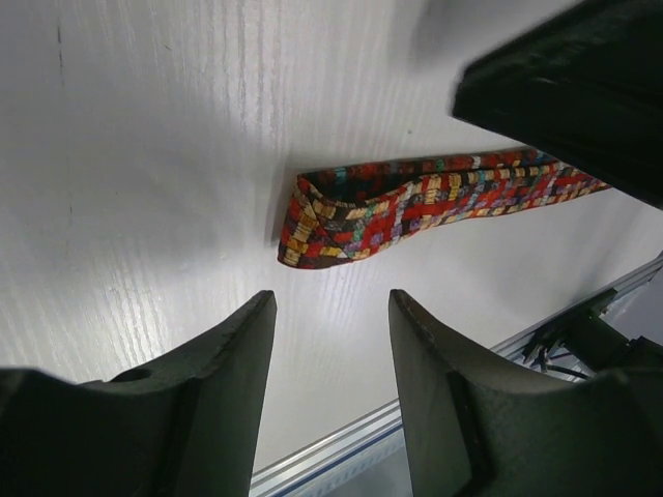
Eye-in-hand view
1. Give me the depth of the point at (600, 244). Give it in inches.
17.2 in from the camera.
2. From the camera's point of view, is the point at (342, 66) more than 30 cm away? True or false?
False.
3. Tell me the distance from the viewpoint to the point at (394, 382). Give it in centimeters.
Close to 34.2 cm.
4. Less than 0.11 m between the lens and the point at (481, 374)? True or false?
True.
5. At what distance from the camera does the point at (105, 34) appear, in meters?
Depth: 0.096 m.
